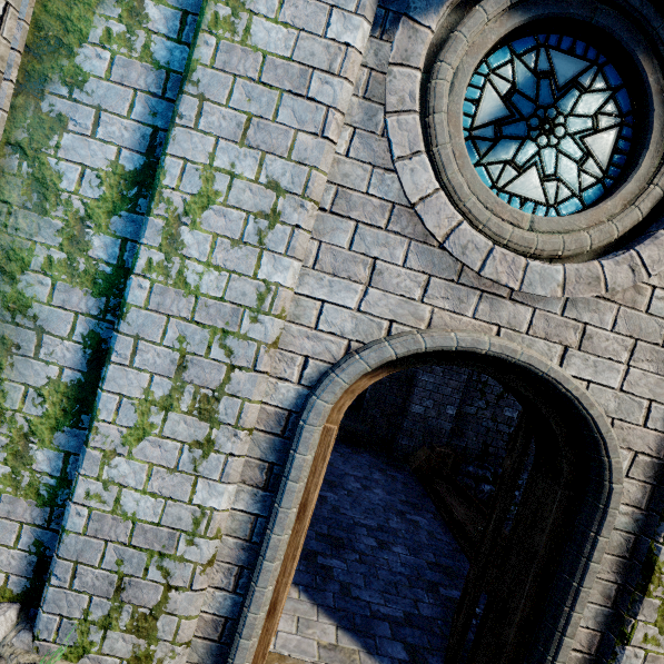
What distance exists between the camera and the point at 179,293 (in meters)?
2.17

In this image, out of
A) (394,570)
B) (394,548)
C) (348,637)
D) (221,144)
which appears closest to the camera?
(221,144)

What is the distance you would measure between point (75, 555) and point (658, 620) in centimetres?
393

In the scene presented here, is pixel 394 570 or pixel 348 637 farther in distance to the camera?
pixel 394 570

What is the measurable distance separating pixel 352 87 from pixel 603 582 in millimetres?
3773

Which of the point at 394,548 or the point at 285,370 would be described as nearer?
the point at 285,370

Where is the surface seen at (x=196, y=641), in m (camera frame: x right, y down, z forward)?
(-0.93, 2.12, 2.45)

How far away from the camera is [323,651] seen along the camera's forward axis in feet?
10.0

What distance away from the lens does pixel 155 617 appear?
91.0 inches

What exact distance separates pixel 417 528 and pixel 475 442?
3556 mm

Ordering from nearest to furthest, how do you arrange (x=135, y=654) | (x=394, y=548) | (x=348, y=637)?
(x=135, y=654) < (x=348, y=637) < (x=394, y=548)

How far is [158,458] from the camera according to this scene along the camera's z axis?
2.23m

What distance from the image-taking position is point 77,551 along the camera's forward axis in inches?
88.6

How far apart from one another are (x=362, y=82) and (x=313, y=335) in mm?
1633

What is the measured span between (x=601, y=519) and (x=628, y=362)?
3.54ft

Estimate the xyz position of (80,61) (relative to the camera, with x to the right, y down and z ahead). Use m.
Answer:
(-1.61, -1.73, 2.23)

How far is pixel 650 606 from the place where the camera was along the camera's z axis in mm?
2495

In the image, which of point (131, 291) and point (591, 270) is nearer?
point (131, 291)

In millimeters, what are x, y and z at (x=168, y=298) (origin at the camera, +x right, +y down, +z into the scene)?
(-1002, -207, 2165)

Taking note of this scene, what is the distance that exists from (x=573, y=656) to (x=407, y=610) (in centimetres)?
162

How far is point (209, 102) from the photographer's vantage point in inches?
82.4

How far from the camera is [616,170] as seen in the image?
2.62 m

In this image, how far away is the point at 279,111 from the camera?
2.12 meters
